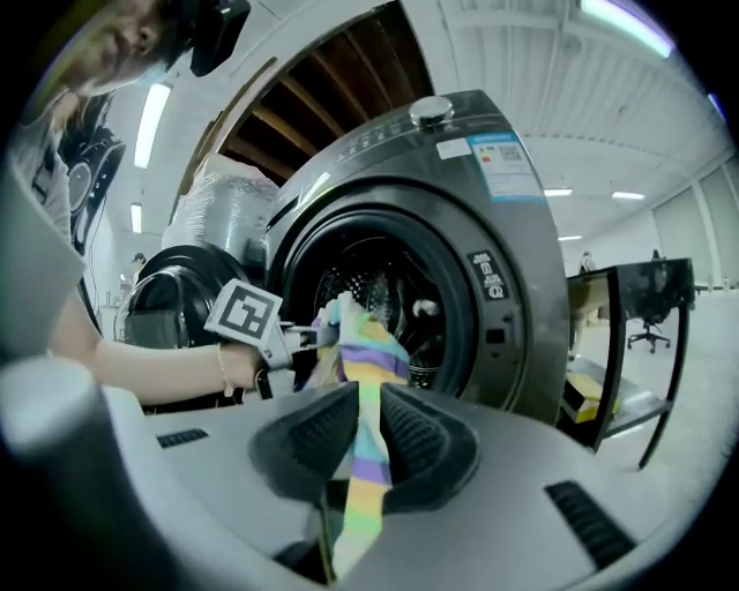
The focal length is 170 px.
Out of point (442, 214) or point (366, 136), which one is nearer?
point (442, 214)

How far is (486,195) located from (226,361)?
1.141 ft

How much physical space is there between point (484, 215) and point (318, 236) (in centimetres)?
26.7

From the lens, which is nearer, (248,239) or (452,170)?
(452,170)

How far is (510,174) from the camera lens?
0.457ft

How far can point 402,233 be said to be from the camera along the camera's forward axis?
219mm

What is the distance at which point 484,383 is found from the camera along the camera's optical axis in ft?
0.538

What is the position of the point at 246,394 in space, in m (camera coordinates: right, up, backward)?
(-0.163, -0.126, -0.183)

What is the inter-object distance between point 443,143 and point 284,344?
0.328 meters

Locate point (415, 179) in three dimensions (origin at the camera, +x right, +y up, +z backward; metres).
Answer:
(0.056, 0.151, -0.194)

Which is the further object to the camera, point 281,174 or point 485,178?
point 281,174

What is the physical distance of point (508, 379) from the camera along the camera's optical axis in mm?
149

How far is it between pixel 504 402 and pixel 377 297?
0.626 meters

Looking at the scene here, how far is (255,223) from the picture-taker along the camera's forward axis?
54.7 cm

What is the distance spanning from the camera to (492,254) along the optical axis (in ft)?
0.525

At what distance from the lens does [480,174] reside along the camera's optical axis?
0.505 ft

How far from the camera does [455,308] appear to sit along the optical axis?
18.6cm
